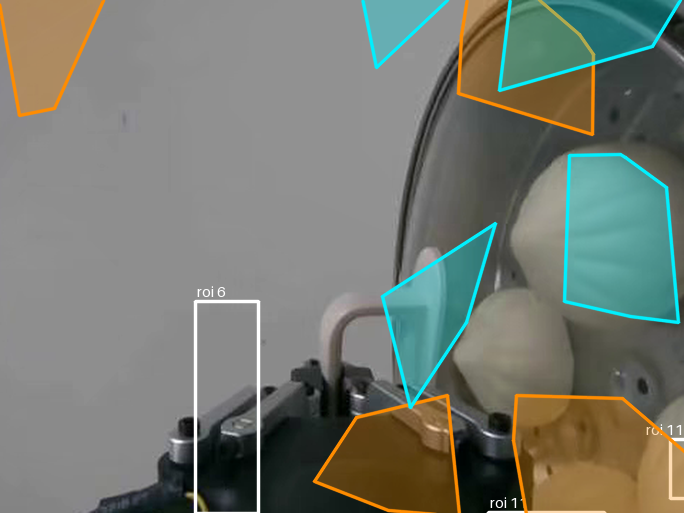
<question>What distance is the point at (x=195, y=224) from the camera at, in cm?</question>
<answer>Approx. 46.7 cm.</answer>
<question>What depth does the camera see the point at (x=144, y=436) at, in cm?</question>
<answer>Approx. 49.2 cm.</answer>
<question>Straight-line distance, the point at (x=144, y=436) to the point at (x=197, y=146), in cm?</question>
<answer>Approx. 31.7 cm.</answer>
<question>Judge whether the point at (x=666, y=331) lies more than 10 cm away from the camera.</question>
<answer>Yes.</answer>
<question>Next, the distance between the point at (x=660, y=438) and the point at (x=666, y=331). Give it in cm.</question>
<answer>Approx. 6.7 cm.</answer>
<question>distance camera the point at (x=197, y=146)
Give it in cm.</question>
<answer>Approx. 45.5 cm.</answer>
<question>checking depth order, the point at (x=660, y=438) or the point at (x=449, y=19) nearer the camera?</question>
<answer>The point at (x=660, y=438).</answer>
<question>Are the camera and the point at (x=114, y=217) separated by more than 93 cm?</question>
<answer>No.</answer>
